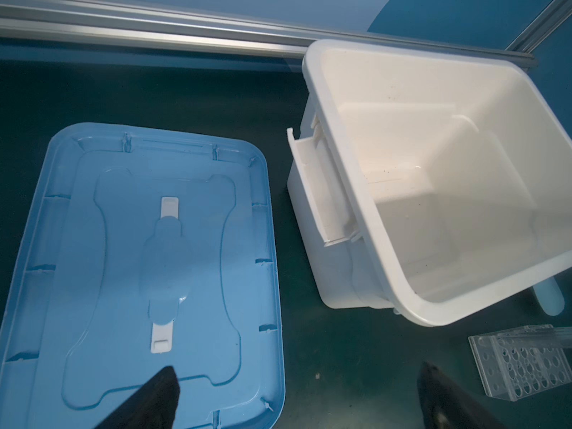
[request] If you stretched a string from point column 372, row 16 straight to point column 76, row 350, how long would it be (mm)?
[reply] 577
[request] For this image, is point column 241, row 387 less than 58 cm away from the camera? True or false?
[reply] True.
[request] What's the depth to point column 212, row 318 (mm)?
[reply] 253
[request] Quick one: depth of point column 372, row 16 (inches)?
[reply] 16.7
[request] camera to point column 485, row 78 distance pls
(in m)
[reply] 0.332
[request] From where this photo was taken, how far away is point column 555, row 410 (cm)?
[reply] 32.2
